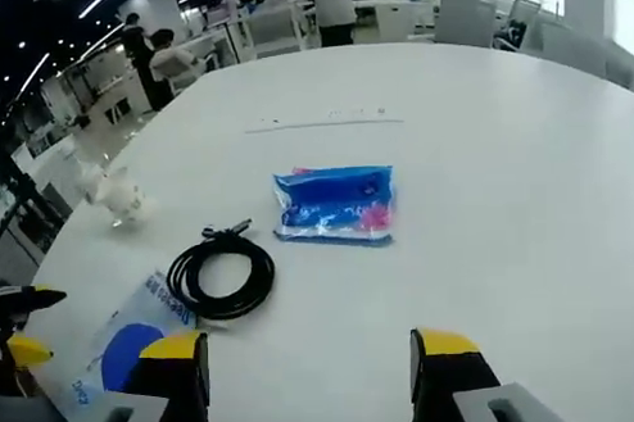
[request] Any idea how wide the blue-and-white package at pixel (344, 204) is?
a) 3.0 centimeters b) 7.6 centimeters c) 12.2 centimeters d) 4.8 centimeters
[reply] b) 7.6 centimeters
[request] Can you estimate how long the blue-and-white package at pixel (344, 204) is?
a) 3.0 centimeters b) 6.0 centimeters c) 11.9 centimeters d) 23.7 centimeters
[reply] c) 11.9 centimeters
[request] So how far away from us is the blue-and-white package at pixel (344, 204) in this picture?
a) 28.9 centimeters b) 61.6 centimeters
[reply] a) 28.9 centimeters
